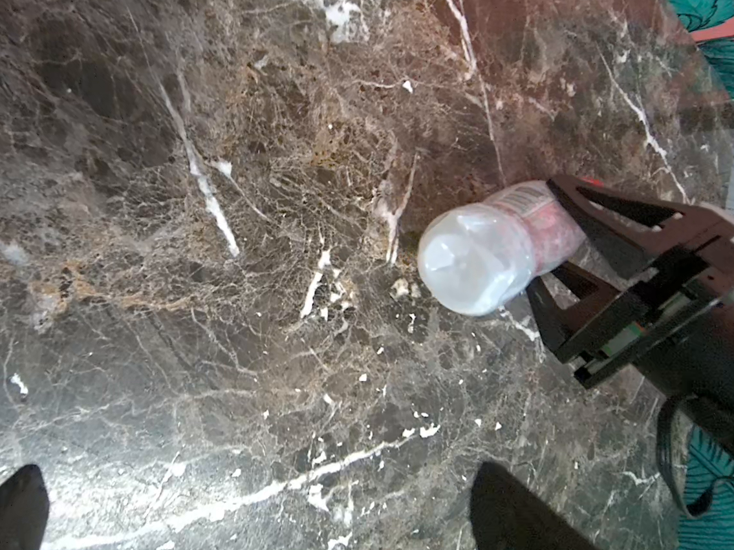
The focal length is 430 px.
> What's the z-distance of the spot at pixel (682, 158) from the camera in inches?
Around 24.8 inches.
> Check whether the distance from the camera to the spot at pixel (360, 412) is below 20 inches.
Yes.
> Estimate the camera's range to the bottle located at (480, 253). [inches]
That's 9.7 inches.
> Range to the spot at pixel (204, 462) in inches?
About 8.4 inches from the camera.
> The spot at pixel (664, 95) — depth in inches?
Somewhere near 22.7 inches.
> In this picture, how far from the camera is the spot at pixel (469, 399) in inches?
Depth: 14.5 inches.
